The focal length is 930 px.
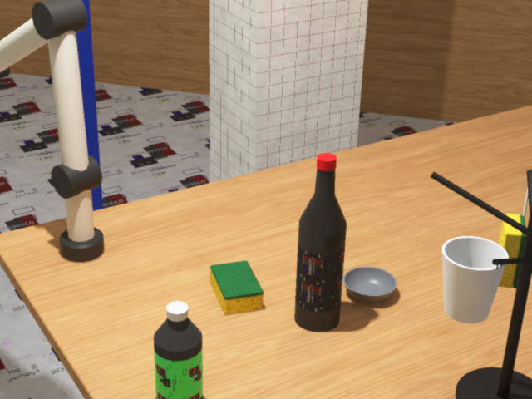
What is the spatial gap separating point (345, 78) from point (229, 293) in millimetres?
1103

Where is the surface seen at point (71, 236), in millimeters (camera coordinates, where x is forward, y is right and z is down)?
(1699, -356, 68)

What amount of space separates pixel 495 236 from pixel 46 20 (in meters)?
0.935

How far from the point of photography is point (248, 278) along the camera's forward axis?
1601 mm

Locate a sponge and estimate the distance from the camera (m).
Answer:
(236, 287), 1.576 m

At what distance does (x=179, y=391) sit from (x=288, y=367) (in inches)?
7.93

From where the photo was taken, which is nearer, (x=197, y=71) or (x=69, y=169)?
(x=69, y=169)

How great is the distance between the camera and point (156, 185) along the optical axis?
344.2cm

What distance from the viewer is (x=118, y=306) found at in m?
1.582

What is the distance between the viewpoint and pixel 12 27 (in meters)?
4.313

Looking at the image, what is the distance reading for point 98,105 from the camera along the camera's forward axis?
4105 mm

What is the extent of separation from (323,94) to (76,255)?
102.0 centimetres

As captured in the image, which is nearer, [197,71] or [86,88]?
[86,88]

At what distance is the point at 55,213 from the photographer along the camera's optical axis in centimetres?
324.1

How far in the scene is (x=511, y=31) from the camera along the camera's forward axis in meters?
3.803

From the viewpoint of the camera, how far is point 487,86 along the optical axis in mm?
3932

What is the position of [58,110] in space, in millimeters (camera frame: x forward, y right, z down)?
(1584, -353, -152)

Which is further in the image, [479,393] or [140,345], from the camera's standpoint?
[140,345]
